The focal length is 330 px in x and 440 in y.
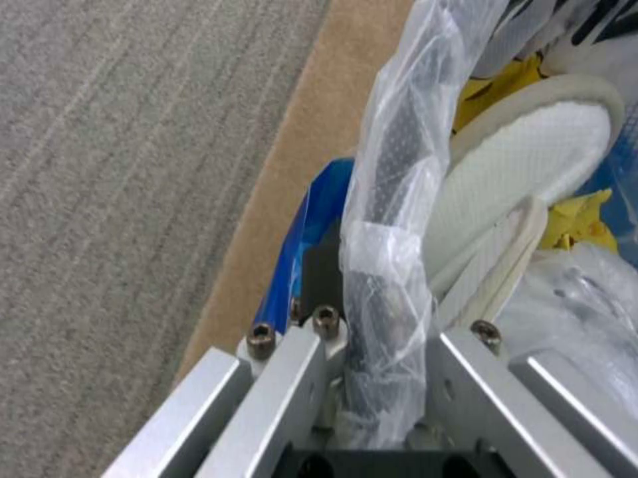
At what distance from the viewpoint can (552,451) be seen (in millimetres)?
60

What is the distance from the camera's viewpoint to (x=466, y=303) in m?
0.15

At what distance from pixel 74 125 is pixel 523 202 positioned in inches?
20.77

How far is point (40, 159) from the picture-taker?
0.41 meters

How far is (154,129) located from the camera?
18.37 inches

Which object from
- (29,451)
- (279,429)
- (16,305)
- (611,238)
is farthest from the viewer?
(16,305)

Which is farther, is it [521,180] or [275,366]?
[521,180]

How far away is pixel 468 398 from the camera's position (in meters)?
0.08

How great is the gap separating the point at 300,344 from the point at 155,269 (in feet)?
1.24

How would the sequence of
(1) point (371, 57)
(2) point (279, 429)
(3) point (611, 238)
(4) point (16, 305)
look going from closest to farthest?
(2) point (279, 429), (3) point (611, 238), (4) point (16, 305), (1) point (371, 57)

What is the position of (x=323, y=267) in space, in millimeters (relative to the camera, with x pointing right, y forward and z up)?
(2, 118, -7)

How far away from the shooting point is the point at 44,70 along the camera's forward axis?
451 mm

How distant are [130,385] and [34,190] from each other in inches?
8.86

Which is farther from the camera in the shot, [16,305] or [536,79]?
[16,305]

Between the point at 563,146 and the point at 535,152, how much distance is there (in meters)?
0.01

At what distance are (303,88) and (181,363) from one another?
1.188 ft

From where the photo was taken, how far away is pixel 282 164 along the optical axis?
0.48 m

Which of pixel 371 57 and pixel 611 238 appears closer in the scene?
pixel 611 238

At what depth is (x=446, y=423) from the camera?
9.0 centimetres

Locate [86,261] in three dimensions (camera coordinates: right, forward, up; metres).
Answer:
(-0.282, 0.392, -0.018)

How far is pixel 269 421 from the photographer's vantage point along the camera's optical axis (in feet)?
0.22

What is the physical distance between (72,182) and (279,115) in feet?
0.96

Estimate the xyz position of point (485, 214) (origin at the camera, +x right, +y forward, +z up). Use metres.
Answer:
(0.082, 0.160, 0.010)
